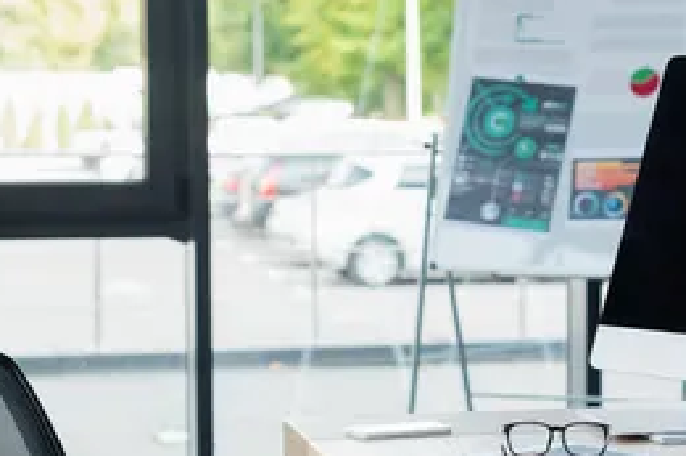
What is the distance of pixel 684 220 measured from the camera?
263 cm

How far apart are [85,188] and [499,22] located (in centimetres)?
122

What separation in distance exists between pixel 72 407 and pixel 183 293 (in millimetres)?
441

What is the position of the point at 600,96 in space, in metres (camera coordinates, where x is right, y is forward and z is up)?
(0.62, 4.75, 0.32)

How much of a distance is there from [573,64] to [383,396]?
1.25 meters

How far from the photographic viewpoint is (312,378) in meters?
5.51

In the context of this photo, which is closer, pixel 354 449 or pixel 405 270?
pixel 354 449

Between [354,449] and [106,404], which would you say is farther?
[106,404]

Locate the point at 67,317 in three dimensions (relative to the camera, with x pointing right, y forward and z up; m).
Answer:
(-0.74, 5.36, -0.24)

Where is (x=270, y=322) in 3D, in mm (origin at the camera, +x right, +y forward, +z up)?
(-199, 5435, -262)

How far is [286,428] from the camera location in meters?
2.87

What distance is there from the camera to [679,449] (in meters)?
2.58

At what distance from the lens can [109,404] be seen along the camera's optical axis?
5450 millimetres

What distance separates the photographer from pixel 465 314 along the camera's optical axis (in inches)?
217

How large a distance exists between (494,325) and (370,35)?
88 cm

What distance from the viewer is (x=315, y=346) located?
18.0 feet

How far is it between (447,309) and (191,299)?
0.72 m

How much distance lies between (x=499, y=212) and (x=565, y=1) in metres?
0.54

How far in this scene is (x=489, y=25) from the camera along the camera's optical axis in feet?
15.8

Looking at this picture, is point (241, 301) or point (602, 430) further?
point (241, 301)

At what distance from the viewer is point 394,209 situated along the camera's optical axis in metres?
5.43
